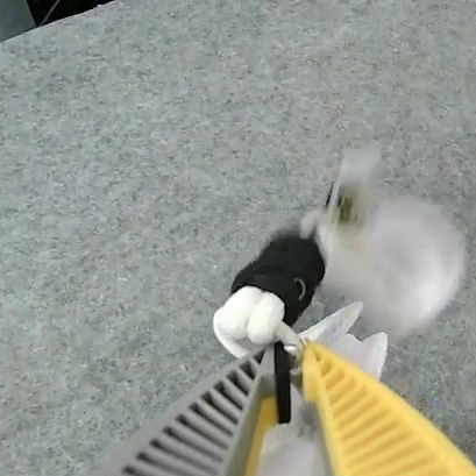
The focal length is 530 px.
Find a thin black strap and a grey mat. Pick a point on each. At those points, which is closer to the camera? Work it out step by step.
Thin black strap: at (283, 397), depth: about 12.4 cm
Grey mat: at (128, 176), depth: about 38.8 cm
Comparison: 12.4 < 38.8
Answer: thin black strap
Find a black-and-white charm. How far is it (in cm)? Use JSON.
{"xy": [281, 276], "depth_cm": 14.4}
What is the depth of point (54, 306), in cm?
33.8
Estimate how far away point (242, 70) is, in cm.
44.9
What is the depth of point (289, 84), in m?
0.450
